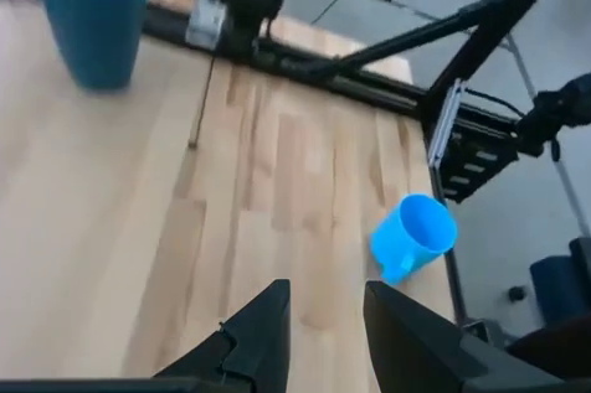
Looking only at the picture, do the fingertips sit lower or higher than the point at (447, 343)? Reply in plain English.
In the picture, the fingertips appear higher than the point at (447, 343).
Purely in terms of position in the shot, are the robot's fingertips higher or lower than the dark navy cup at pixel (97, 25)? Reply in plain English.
The robot's fingertips are lower in the shot.
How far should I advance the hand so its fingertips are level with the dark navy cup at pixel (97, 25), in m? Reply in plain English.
Moving straight along its axis, the tool tip reaches the level of the dark navy cup at pixel (97, 25) after 0.241 m.
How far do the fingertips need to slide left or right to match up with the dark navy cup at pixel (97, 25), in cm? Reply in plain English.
Lining my fingers up with the dark navy cup at pixel (97, 25) takes a sideways move of 16.0 cm to the left.
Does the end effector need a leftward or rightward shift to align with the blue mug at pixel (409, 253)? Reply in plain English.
From the hand's current position, the blue mug at pixel (409, 253) is to the right.
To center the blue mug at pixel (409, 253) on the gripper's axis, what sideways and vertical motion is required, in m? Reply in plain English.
The in-plane displacement from the gripper axis to the blue mug at pixel (409, 253) amounts to 0.133 m to the right and 0.147 m down.
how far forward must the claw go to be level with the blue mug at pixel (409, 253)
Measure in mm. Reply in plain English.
Along where the gripper points, the separation between its tips and the blue mug at pixel (409, 253) is 364 mm.
